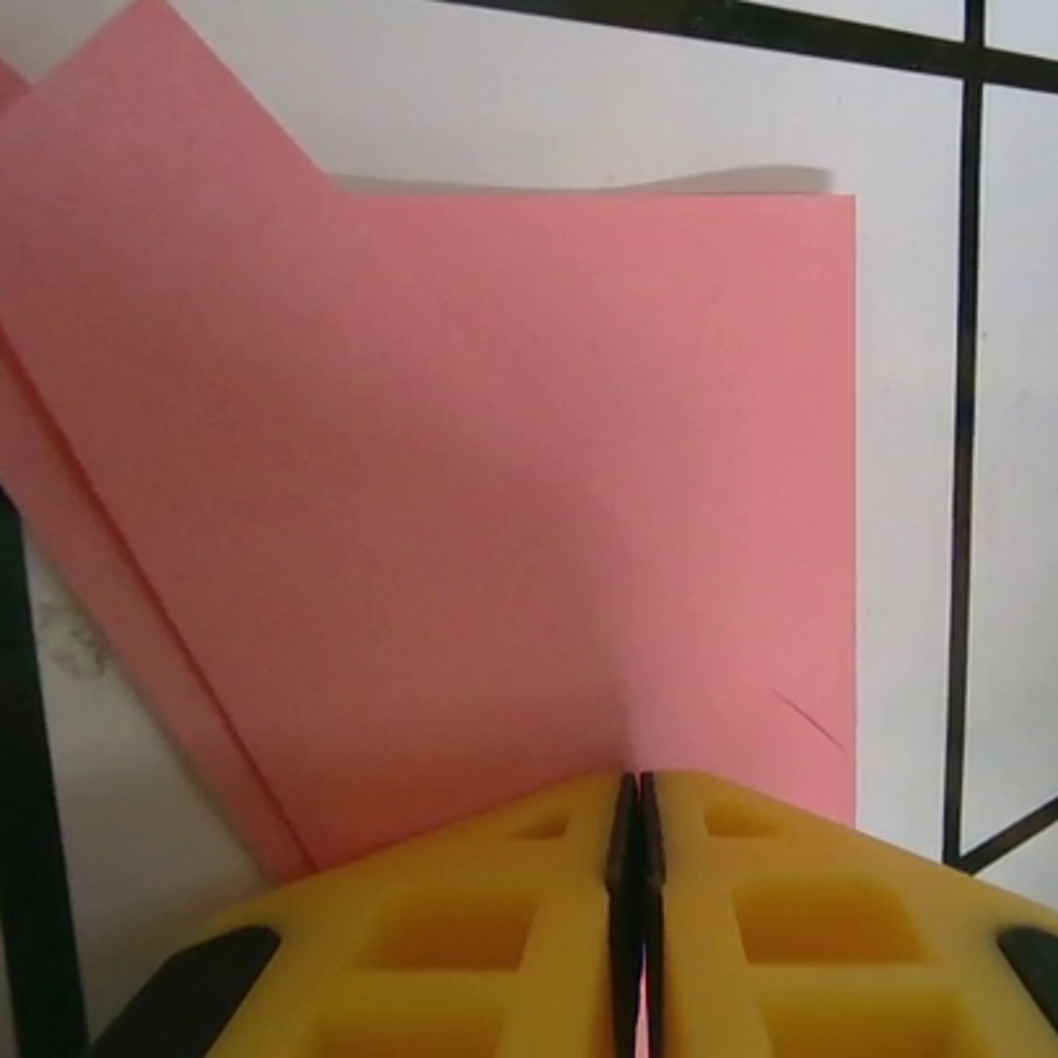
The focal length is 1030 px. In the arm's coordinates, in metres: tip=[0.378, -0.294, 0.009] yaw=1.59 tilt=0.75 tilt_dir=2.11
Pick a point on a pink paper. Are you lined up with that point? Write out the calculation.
Pink paper: pixel (478, 481)
Going straight down, the gripper lands at: (630, 812)
Gap right in the picture ≈ -0.016 m
Gap up in the picture ≈ 0.032 m
Picture right, in the arm's axes = (cos(yaw), sin(yaw)) = (cos(1.59), sin(1.59)) = (-0.019, 1.000)
Picture up, in the arm's axes = (-sin(yaw), cos(yaw)) = (-1.000, -0.019)
Move = gap right × picture right + gap up × picture up = -0.016 × (-0.019, 1.000) + 0.032 × (-1.000, -0.019) = (-0.032, -0.017) m
New position = tip + move = (0.378, -0.294) + (-0.032, -0.017) = (0.346, -0.311) m
Length of the move = √((-0.032)² + (-0.017)²) = 0.036 m
Lined up (within 0.02 m)? 0.036 ≥ 0.02, so no
